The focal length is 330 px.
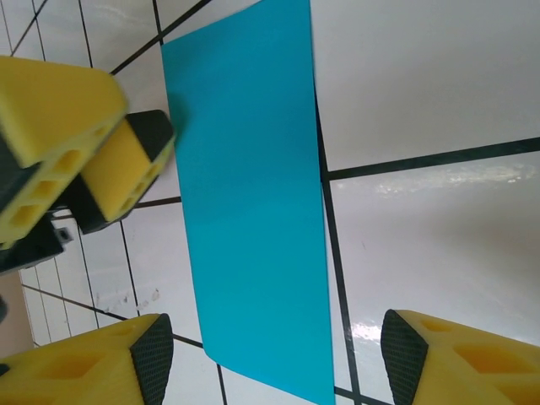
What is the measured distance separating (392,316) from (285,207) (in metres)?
0.082

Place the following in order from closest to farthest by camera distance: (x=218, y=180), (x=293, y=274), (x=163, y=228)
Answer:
(x=293, y=274) → (x=218, y=180) → (x=163, y=228)

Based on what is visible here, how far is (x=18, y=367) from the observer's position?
0.064m

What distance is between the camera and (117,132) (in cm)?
17.2

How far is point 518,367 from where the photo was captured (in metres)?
0.062

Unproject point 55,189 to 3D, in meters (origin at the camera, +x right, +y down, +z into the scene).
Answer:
(-0.073, -0.006, 0.113)

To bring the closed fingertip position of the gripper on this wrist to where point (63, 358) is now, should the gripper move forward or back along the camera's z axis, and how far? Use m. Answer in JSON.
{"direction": "back", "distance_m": 0.024}

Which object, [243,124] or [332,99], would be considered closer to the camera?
[332,99]

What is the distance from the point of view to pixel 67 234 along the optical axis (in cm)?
19.4

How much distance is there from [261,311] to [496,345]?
12.8cm

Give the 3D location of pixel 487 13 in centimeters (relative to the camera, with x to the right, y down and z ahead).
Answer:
(6.5, -5.7, 9.8)

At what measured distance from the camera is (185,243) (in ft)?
0.718

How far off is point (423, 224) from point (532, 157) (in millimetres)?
38

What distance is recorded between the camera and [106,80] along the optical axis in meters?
0.112

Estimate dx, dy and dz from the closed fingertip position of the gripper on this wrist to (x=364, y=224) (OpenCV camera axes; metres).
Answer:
(0.036, -0.027, 0.041)

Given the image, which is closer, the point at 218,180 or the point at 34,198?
the point at 34,198

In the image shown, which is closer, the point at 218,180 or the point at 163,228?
the point at 218,180

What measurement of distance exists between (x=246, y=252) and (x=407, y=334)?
0.374 ft

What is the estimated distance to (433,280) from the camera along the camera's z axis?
120 millimetres

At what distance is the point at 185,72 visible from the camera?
0.192 metres

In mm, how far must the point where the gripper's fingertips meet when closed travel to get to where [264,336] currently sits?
97

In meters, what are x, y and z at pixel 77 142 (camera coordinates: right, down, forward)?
(-0.060, -0.020, 0.102)

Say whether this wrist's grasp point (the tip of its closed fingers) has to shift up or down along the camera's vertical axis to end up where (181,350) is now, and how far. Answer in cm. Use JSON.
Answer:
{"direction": "down", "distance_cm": 7.2}

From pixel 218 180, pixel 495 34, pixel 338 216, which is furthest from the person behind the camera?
pixel 218 180

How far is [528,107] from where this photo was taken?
3.75 inches

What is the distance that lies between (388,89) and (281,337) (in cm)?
12.9

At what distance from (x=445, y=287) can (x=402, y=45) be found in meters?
0.086
